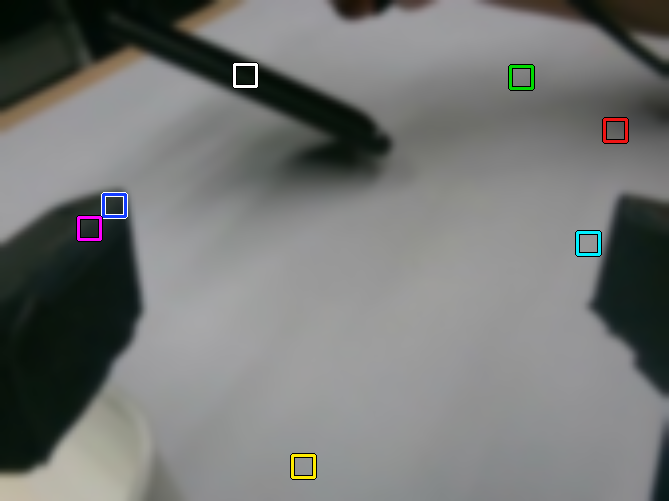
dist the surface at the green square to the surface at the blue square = 385 millimeters
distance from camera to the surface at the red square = 331 millimeters
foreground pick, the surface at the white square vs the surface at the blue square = the surface at the blue square
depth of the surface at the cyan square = 259 millimeters
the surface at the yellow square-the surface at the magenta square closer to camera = the surface at the magenta square
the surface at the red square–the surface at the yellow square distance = 284 millimeters
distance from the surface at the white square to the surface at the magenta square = 234 millimeters
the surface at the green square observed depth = 402 millimeters
